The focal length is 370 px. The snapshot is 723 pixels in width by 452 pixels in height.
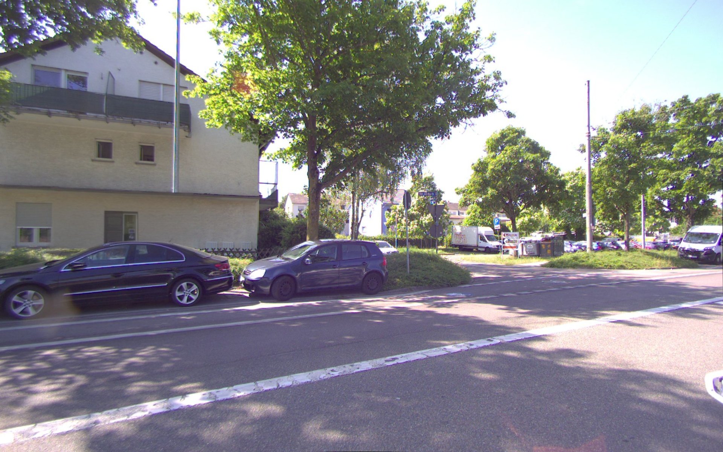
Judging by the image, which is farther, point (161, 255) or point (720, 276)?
point (720, 276)

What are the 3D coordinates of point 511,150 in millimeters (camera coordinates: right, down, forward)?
(10290, -5255, 25855)

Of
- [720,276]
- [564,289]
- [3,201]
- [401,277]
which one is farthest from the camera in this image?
[3,201]

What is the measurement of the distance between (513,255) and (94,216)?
24057 mm

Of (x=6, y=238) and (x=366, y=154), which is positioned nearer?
(x=366, y=154)

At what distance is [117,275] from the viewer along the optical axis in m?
7.63

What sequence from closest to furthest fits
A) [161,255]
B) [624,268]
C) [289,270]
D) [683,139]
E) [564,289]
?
[161,255]
[289,270]
[564,289]
[624,268]
[683,139]

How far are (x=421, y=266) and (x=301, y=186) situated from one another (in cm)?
548

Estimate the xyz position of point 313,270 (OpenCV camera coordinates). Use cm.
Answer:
(-133, 104, 962)

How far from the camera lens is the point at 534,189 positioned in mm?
30813

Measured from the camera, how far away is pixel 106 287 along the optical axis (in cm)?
760

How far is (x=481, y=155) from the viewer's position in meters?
28.8

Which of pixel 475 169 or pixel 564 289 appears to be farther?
pixel 475 169

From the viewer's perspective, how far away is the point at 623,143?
22.0m

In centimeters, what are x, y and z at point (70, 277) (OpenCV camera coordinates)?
(-576, 92, 727)

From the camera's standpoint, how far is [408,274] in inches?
471

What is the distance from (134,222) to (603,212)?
36.0m

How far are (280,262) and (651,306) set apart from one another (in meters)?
8.21

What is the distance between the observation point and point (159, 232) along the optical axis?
54.9 ft

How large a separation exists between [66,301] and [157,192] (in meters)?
9.86

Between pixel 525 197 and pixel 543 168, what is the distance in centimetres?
397

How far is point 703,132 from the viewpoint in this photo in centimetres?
2728

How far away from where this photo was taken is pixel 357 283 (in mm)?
10411
